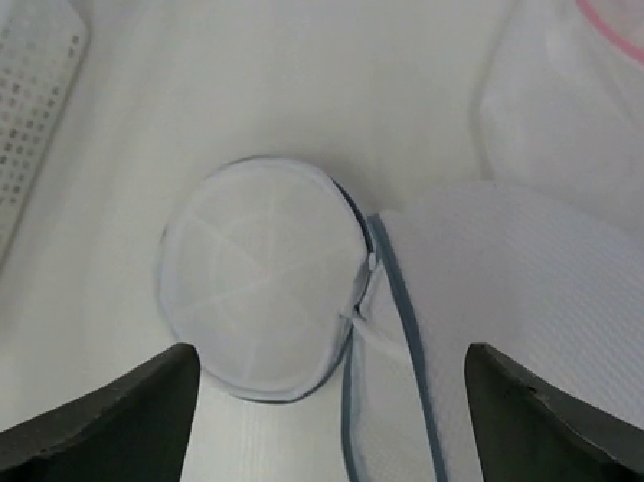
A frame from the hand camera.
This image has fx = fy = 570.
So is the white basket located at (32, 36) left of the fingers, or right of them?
left
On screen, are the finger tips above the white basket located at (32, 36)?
no
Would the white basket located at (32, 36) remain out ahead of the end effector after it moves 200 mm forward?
yes
